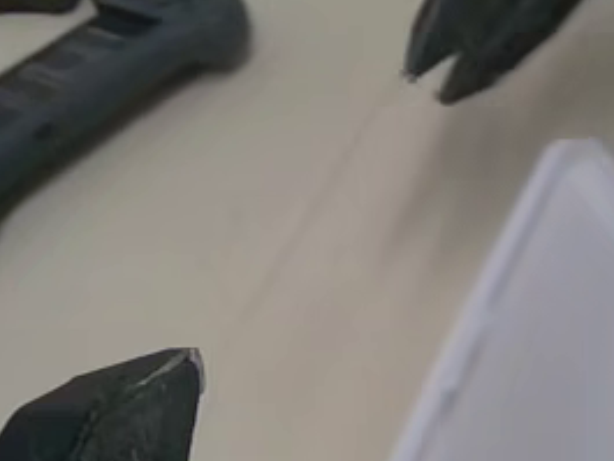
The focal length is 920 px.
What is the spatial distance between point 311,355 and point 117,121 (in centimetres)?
21.1

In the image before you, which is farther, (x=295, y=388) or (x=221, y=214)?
(x=221, y=214)

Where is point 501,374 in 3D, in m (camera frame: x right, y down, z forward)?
(0.051, 0.038, 0.235)

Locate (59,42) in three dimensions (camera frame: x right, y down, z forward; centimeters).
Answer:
(-13.2, -10.1, 52.6)

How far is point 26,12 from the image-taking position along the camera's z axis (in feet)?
2.09

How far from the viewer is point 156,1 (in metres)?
0.51

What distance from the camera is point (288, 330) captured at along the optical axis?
362 mm

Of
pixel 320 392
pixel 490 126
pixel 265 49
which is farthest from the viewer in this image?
pixel 265 49

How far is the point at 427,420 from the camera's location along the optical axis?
0.702 ft

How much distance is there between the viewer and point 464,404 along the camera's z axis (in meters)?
0.22

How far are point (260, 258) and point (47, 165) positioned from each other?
0.15m

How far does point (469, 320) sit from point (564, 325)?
4.3 cm

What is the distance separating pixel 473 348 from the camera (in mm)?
229

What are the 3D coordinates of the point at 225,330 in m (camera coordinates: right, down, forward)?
(-0.031, 0.040, 0.371)

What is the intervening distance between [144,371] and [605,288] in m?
0.21

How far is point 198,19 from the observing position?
491 millimetres

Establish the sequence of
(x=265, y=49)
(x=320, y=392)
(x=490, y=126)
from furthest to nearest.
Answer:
1. (x=265, y=49)
2. (x=490, y=126)
3. (x=320, y=392)

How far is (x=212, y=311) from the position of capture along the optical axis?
381mm

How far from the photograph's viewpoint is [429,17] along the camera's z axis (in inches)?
11.14

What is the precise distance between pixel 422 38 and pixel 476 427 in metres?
0.14

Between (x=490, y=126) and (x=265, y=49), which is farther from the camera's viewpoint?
(x=265, y=49)
